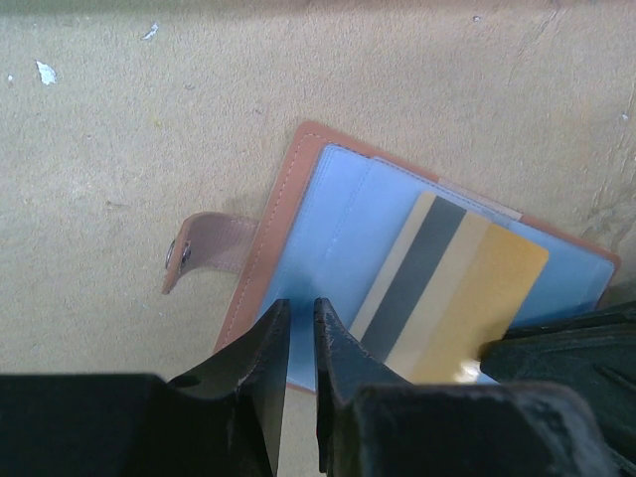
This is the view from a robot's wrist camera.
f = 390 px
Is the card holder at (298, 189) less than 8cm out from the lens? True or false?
false
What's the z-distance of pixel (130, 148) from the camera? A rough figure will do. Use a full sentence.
Pixel (130, 148) sits 13cm from the camera.
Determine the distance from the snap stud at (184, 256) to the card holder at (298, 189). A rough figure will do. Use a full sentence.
The Euclidean distance from the snap stud at (184, 256) to the card holder at (298, 189) measures 5cm.
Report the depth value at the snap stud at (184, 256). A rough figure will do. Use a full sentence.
The camera sees the snap stud at (184, 256) at a depth of 15cm.
